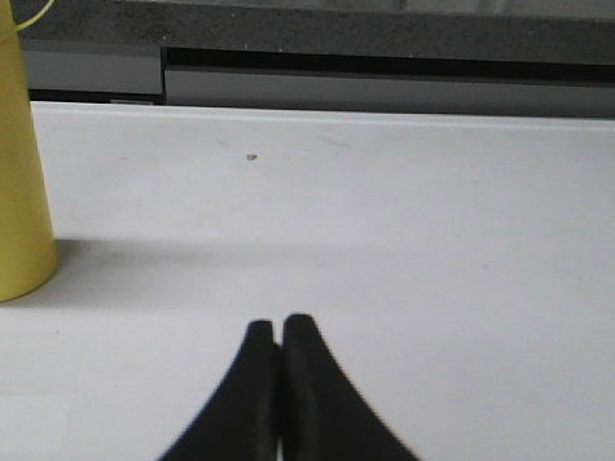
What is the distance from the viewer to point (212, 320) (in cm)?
35.1

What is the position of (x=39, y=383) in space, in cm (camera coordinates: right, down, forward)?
(-12.8, 7.3, 30.7)

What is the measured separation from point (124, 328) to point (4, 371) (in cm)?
6.0

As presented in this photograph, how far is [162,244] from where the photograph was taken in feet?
1.324

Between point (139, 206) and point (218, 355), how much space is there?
152mm

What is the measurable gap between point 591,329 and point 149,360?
0.241m

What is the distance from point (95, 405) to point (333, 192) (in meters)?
0.234

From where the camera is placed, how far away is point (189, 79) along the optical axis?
0.566m

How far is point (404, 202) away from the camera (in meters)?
0.464

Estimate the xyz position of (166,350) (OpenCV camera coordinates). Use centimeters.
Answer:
(-7.3, 6.2, 33.1)

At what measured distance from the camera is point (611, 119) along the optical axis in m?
0.609

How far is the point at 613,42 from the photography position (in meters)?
0.548

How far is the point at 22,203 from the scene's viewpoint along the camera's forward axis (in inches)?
13.40

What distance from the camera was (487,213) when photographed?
0.459 meters

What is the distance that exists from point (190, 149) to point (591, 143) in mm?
342

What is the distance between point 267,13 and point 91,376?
33.1 cm

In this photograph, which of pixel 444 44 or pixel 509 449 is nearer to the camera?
pixel 509 449

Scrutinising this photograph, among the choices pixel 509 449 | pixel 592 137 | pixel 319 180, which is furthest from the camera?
pixel 592 137

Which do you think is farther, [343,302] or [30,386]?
[343,302]

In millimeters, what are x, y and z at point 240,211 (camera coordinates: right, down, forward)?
(-47, -13, 441)

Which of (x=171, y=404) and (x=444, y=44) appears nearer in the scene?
(x=171, y=404)

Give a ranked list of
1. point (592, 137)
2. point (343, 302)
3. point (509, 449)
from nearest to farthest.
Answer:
point (509, 449)
point (343, 302)
point (592, 137)

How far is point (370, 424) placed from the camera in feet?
0.267
